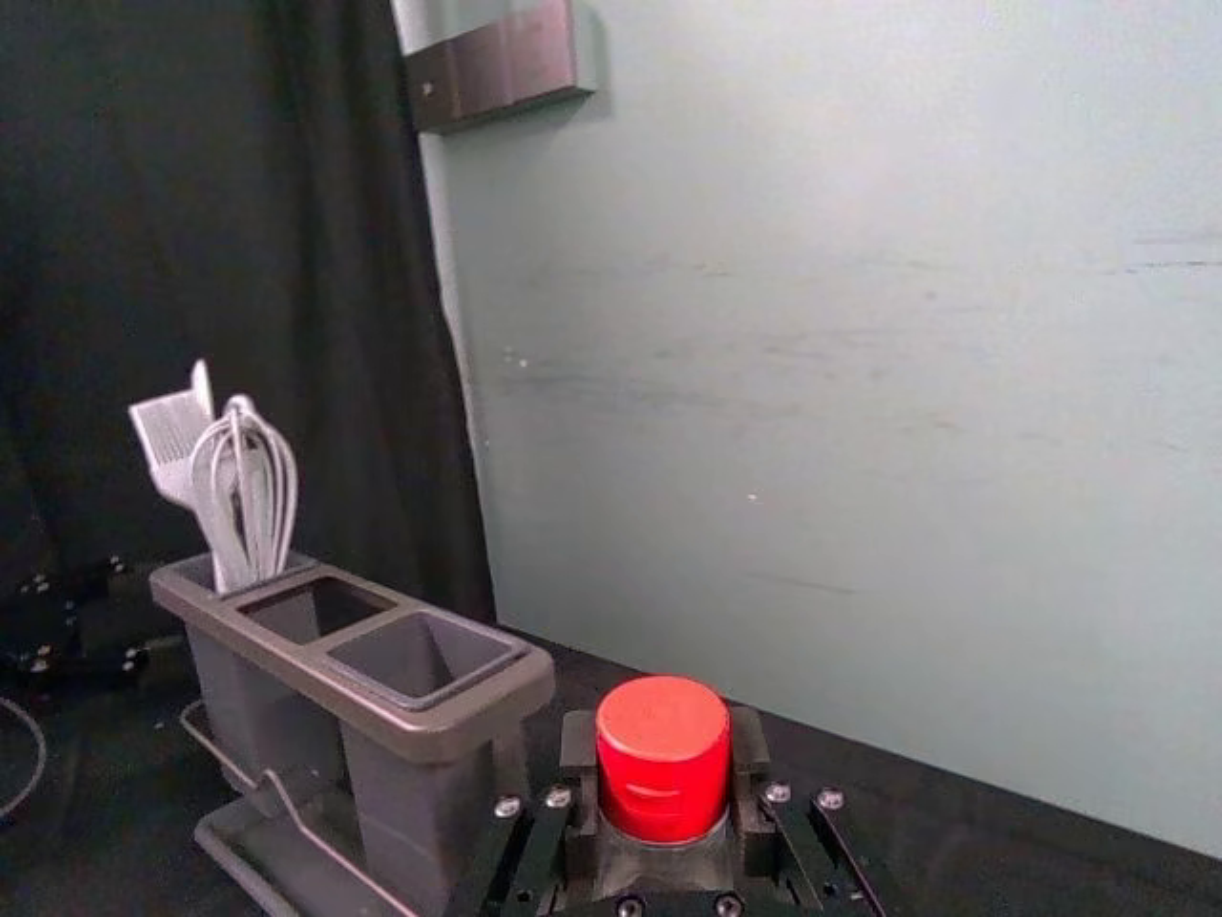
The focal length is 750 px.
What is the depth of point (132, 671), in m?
0.43
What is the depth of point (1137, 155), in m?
0.54
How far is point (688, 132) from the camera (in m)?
0.75
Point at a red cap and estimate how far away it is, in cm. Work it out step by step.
Location: (665, 759)
Opposite edges: (664, 677), (664, 843)
Span in pixels = 843 - 677 = 166 px
True span: about 3.0 cm
Distance from the camera = focal length * true span / span in pixels = 750 * 3.0 / 166 = 13.6 cm
